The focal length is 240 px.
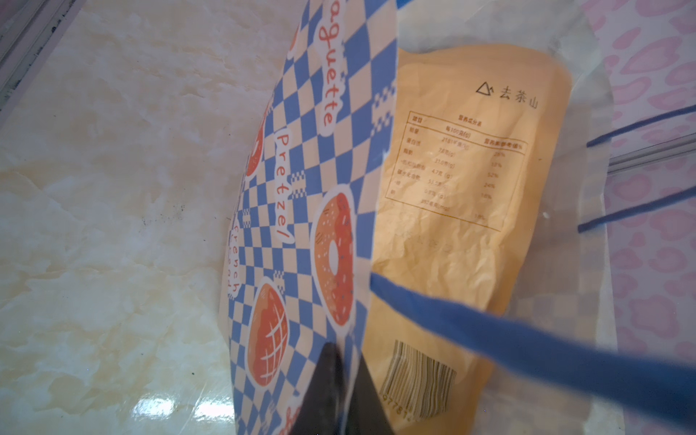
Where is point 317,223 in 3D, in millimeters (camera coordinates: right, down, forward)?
(-9, 2, 97)

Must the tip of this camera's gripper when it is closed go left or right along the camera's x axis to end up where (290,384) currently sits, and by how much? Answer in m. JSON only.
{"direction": "left", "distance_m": 0.022}

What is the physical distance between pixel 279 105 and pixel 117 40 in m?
0.321

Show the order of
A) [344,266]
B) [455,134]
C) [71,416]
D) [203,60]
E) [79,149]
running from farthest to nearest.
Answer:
[203,60] > [79,149] > [71,416] > [455,134] > [344,266]

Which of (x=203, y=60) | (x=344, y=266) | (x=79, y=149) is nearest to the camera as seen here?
(x=344, y=266)

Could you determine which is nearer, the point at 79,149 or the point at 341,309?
the point at 341,309

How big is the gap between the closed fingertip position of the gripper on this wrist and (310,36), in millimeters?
121

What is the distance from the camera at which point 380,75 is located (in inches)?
2.68

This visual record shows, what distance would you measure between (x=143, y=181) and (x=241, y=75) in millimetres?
182

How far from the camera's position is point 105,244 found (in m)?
0.252

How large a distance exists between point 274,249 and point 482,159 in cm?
13.7

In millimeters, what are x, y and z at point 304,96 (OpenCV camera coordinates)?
(-15, -49, 105)

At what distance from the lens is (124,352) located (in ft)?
0.799

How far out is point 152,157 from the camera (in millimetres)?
282

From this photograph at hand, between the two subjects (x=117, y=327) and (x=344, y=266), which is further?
(x=117, y=327)

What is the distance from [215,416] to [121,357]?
11.0 centimetres

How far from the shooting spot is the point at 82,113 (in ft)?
0.867

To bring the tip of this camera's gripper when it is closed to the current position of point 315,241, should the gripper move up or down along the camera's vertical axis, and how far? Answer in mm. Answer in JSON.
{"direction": "up", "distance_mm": 42}

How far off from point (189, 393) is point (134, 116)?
0.971ft

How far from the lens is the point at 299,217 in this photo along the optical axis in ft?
0.359

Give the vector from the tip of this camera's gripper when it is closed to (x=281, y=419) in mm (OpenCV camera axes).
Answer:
(-27, 38, 20)

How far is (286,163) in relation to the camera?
11.9 centimetres

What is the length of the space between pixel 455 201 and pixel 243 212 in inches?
5.62

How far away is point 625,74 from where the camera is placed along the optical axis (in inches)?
19.21

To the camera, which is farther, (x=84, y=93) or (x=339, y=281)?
(x=84, y=93)

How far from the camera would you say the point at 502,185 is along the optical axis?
6.05 inches

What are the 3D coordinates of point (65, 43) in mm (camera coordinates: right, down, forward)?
(-305, -181, 270)
